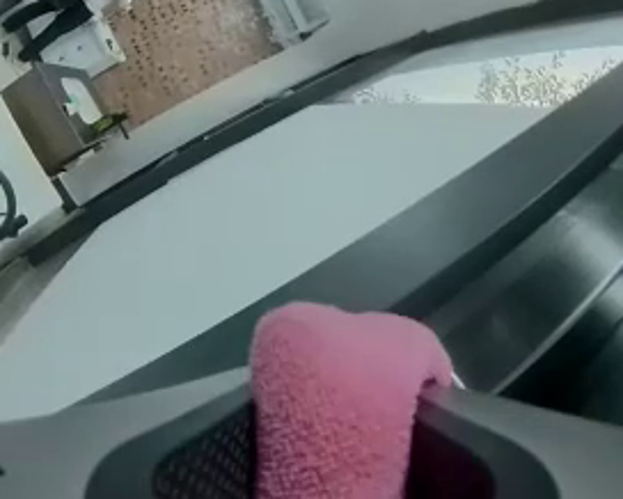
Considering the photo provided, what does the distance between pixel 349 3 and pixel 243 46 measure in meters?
1.59

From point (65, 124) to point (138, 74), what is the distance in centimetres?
248.3

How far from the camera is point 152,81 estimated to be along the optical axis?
11.209 feet

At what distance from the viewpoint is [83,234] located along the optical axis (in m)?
1.63

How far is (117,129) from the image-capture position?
5.926ft

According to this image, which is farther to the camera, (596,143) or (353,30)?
(353,30)

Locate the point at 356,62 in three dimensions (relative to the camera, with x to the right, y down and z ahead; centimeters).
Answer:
(24.2, -101.4, 171.6)

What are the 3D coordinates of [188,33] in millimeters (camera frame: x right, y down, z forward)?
(-1407, -2379, 3329)

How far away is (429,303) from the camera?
0.490ft

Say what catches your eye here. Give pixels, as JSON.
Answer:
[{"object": "pink cloth", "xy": [340, 420]}]

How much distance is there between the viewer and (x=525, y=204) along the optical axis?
15.4cm

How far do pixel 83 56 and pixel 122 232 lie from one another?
115.55 inches

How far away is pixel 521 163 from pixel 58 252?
1996mm

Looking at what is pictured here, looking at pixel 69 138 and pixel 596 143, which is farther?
pixel 69 138

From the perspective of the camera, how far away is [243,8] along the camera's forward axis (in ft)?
11.08

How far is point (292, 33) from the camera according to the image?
11.434 feet

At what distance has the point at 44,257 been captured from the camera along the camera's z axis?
1.58m

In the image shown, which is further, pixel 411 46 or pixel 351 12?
pixel 351 12
